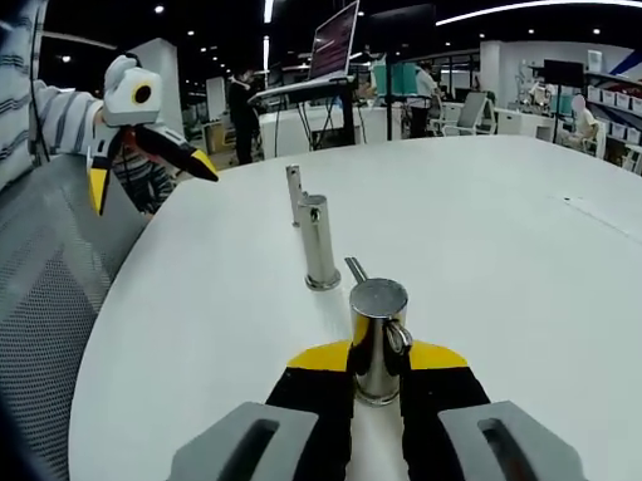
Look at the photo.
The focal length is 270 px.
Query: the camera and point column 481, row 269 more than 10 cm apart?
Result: yes
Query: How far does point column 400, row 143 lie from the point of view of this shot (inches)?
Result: roughly 24.3 in
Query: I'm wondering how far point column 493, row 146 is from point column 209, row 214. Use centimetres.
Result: roughly 68.3 cm
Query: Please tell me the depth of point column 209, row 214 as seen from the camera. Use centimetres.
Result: roughly 35.3 cm
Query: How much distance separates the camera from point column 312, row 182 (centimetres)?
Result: roughly 41.0 cm
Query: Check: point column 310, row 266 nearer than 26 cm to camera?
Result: yes
